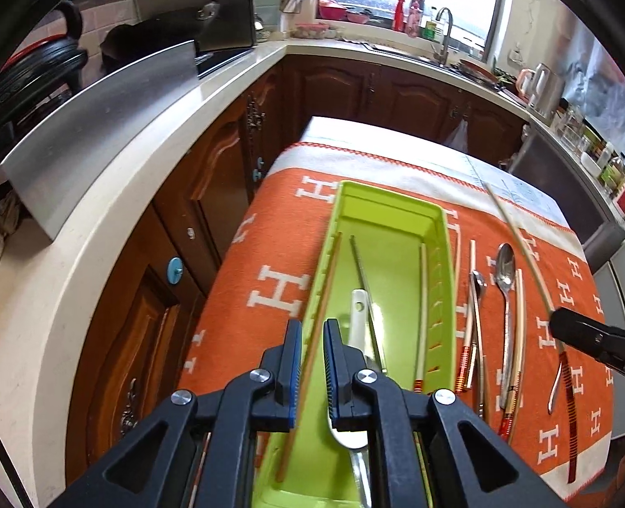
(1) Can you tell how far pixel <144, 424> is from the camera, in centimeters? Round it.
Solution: It's 5 centimetres away.
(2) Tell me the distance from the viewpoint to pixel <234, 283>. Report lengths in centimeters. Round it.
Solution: Looks like 23 centimetres.
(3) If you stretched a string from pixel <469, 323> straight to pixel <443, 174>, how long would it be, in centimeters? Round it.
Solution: approx 27 centimetres
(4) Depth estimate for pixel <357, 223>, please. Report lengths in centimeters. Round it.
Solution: About 28 centimetres from the camera.
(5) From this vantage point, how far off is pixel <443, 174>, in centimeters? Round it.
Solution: Somewhere near 38 centimetres.
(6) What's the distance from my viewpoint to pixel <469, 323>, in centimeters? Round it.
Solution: It's about 21 centimetres away.
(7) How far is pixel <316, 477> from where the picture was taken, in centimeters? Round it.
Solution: Depth: 13 centimetres.
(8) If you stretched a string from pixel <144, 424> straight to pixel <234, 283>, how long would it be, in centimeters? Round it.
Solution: It comes to 18 centimetres.
